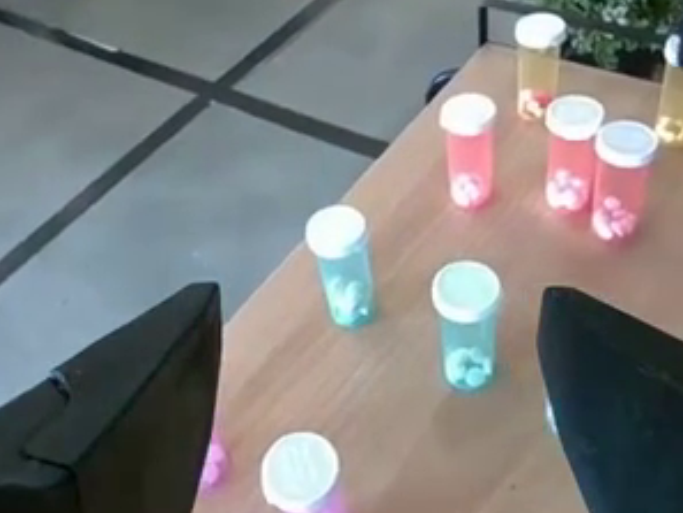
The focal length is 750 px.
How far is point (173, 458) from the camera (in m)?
0.082
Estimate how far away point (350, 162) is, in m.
1.943
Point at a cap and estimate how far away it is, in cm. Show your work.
Position in the image: (626, 143)
Edge pixels: (596, 143), (656, 143)
Apparent size = 656 - 596 = 60 px
Real size ≈ 2.7 cm
Distance = focal length * real size / apparent size = 750 * 2.7 / 60 = 33.8 cm
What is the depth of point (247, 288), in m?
1.684
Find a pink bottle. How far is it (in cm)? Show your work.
Position in the image: (300, 463)
Edge pixels: (277, 508), (341, 495)
Apparent size = sqrt((341 - 277)^2 + (508 - 495)^2) = 65 px
Real size ≈ 2.2 cm
Distance = focal length * real size / apparent size = 750 * 2.2 / 65 = 25.4 cm
